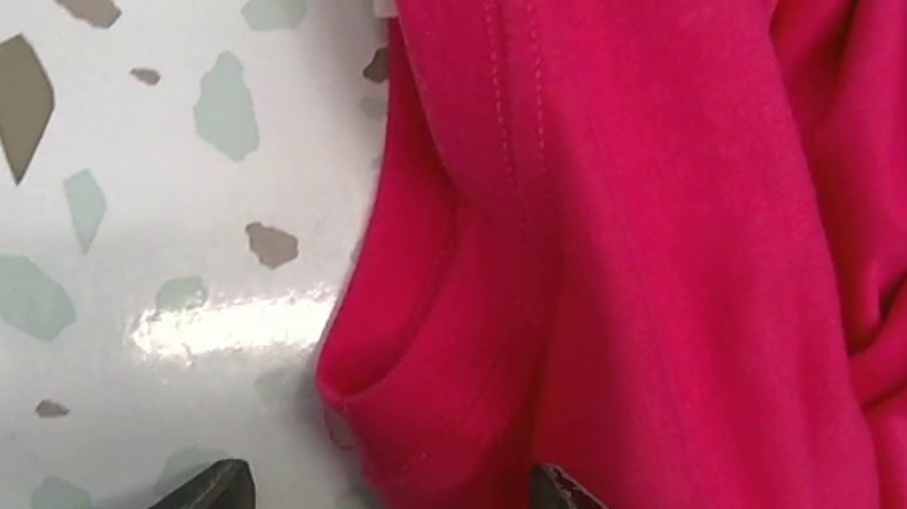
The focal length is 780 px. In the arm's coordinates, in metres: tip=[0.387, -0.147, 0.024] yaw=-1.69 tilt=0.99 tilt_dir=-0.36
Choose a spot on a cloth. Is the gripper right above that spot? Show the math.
Cloth: pixel (708, 250)
Going straight down, the gripper lands at: (373, 477)
Error right in the image: about 0.059 m
Error up in the image: about 0.045 m
Image right, in the arm's axes = (cos(yaw), sin(yaw)) = (cos(-1.69), sin(-1.69)) = (-0.119, -0.993)
Image up, in the arm's axes = (-sin(yaw), cos(yaw)) = (0.993, -0.119)
Move = error right * image right + error up * image up = 0.059 * (-0.119, -0.993) + 0.045 * (0.993, -0.119) = (0.038, -0.064) m
Goal = tip + move = (0.387, -0.147) + (0.038, -0.064) = (0.425, -0.211) m
Distance to move = sqrt(0.038^2 + (-0.064)^2) = 0.074 m
Lined up (within 0.02 m)? 0.074 >= 0.02, so no
